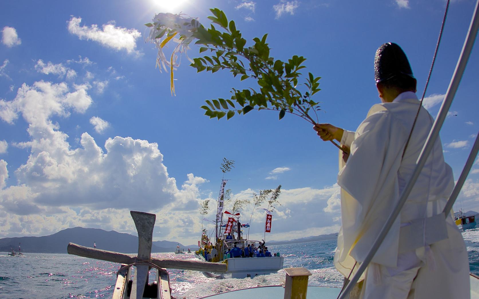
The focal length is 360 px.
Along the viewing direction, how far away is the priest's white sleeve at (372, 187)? about 5.4 feet
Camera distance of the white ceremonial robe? about 5.5 feet
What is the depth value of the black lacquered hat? about 6.0 feet
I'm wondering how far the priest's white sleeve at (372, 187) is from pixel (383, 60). about 2.2 feet
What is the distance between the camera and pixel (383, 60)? about 6.1 feet
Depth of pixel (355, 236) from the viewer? about 5.5 feet
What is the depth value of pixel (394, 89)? about 6.1 feet
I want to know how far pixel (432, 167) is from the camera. about 5.5 feet
